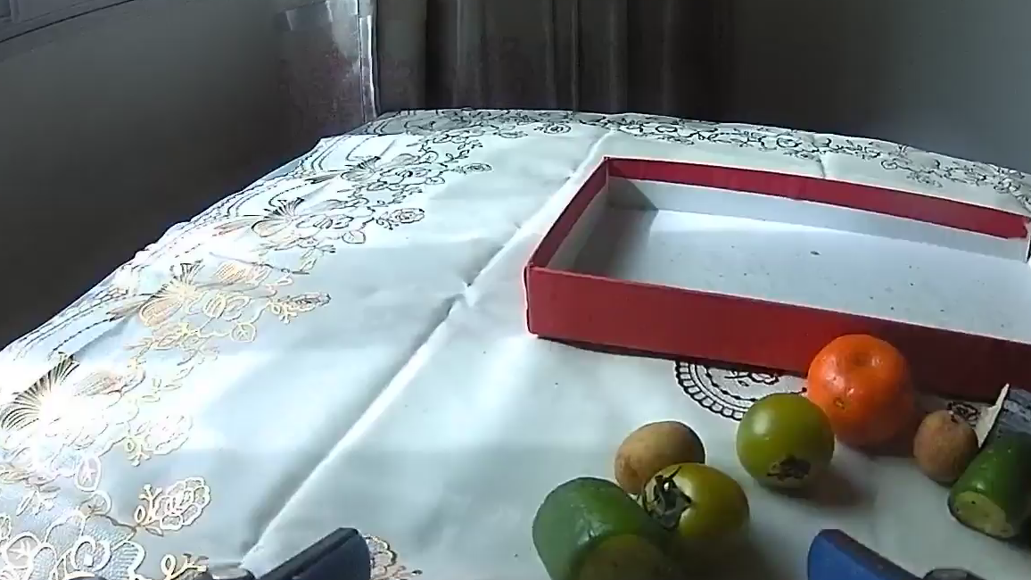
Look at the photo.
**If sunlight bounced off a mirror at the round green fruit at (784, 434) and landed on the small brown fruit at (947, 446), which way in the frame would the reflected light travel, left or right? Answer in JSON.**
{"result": "right"}

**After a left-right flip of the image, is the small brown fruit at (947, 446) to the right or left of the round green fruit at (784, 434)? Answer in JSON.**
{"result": "left"}

